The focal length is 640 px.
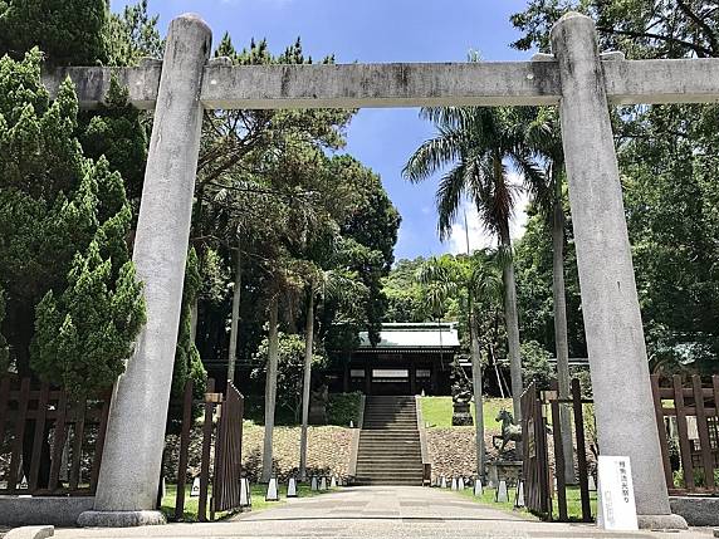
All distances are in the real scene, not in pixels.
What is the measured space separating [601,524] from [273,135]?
31.9 feet

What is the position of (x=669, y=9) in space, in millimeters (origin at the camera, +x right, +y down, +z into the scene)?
(6949, -5834, 14175)

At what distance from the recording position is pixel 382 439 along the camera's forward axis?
27.8 m

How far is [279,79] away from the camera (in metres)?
8.35

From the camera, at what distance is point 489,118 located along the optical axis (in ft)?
58.6

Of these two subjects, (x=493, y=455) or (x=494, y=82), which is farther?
(x=493, y=455)

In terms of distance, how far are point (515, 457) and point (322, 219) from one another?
956cm

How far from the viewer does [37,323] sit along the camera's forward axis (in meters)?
6.61

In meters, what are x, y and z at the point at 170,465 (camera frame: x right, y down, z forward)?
(-7.03, 7.30, 23.97)

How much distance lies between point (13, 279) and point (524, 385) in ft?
93.3

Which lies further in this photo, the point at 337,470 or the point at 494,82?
the point at 337,470

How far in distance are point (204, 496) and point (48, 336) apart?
8.15 ft

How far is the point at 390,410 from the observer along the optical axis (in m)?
32.4

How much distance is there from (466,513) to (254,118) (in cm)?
846

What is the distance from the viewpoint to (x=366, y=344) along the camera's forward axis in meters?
36.4

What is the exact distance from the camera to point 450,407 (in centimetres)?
3206

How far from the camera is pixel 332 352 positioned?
112ft

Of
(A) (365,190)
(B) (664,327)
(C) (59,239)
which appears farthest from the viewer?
(B) (664,327)

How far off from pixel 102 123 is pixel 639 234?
668 inches

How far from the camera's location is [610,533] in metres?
5.48

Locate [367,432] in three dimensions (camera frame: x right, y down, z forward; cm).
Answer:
(37, 735, 2875)

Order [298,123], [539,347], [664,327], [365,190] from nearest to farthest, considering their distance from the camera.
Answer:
[298,123], [365,190], [664,327], [539,347]

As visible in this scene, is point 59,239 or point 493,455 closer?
point 59,239
